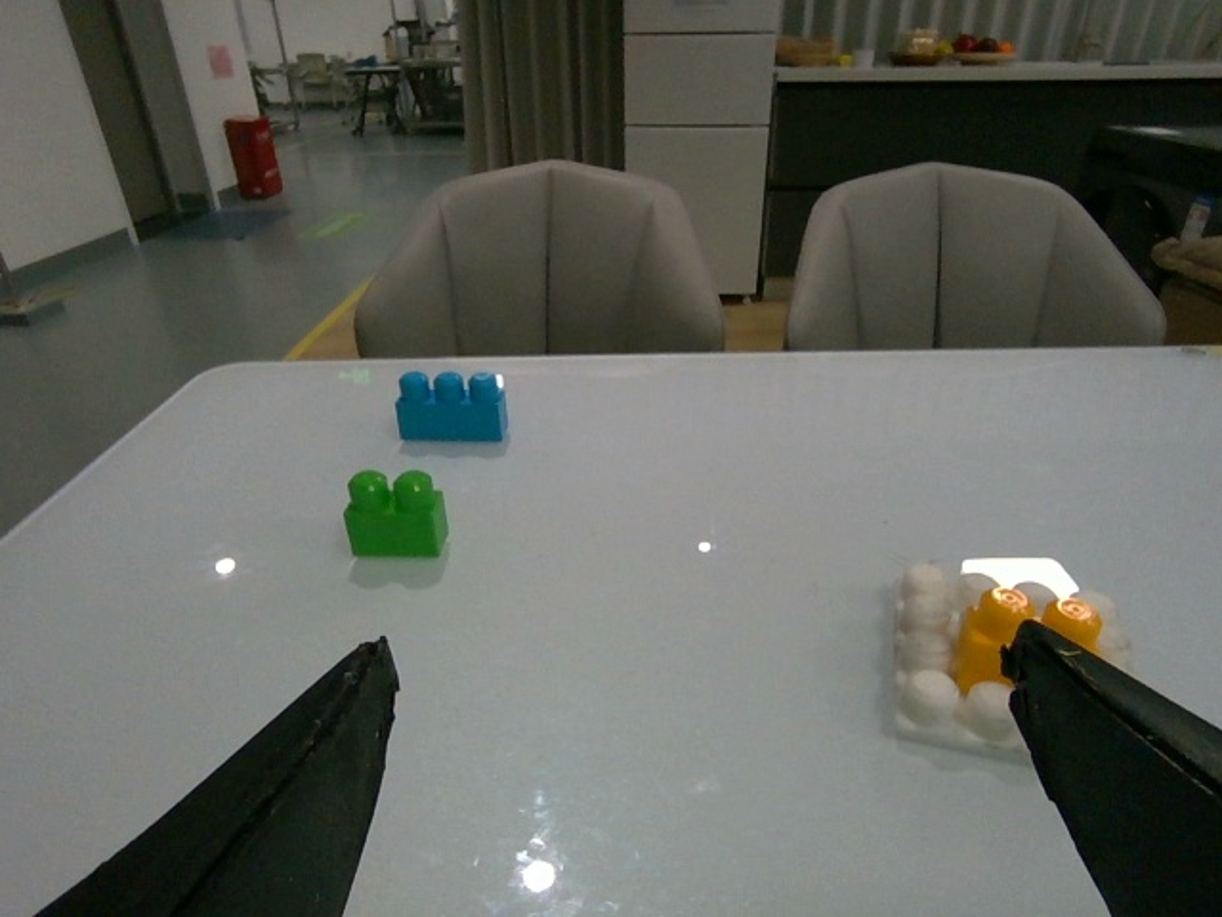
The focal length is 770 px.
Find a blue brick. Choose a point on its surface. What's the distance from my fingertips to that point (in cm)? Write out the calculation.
Where the fingertips would meet: pixel (677, 630), depth ~ 10.2 cm
Blue brick: pixel (443, 409), depth ~ 68.7 cm
Forward = object depth - fingertip depth = 68.7 - 10.2 = 58.5 cm
Right of the fingertips ~ -15.9 cm
Down from the fingertips ~ -7.5 cm
Straight-line distance = sqrt(forward**2 + right**2 + down**2) = sqrt(58.5**2 + (-15.9)**2 + (-7.5)**2) = 61.1 cm
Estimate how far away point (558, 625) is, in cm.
48.7
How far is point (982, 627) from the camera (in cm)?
40.4
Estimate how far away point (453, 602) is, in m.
0.51
